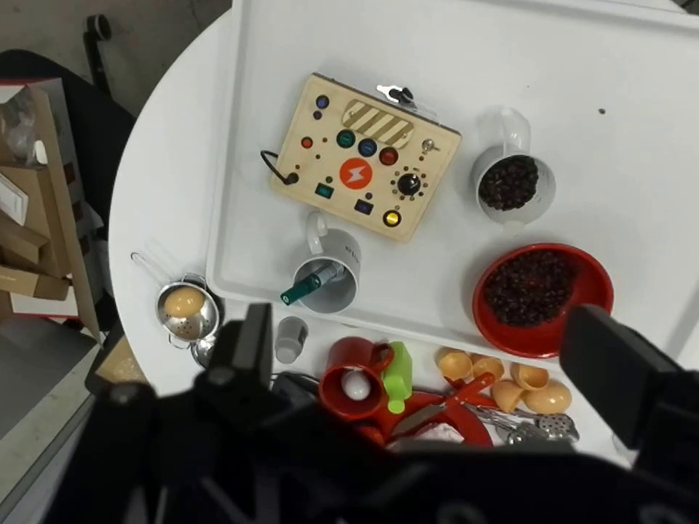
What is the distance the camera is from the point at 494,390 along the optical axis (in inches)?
32.50

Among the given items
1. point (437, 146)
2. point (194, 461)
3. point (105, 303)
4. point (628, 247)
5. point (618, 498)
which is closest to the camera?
point (618, 498)

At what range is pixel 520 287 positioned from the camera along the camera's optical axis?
2.395 ft

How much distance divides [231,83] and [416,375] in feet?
1.653

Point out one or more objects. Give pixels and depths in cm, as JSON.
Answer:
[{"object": "white mug", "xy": [343, 252], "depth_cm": 67.7}, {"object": "red mug", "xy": [349, 356], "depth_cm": 77.5}, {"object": "larger red button", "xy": [388, 156], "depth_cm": 64.6}]

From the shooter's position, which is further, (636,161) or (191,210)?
(191,210)

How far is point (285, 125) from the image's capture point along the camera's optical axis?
0.676m

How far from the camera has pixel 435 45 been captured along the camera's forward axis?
628mm

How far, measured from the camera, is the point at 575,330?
15.9 centimetres

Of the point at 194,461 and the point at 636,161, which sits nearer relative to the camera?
the point at 194,461

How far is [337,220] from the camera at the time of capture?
0.718m

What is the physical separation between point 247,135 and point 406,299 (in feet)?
1.029

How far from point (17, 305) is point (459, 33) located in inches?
35.41

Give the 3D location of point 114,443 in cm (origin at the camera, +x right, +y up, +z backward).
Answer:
(-4.1, -3.1, -9.0)

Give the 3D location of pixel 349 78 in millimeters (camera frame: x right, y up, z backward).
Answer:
(-1, 223, -648)

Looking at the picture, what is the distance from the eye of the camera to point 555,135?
65.4 cm

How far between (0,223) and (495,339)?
0.842 metres

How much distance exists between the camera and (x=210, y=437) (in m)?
0.108
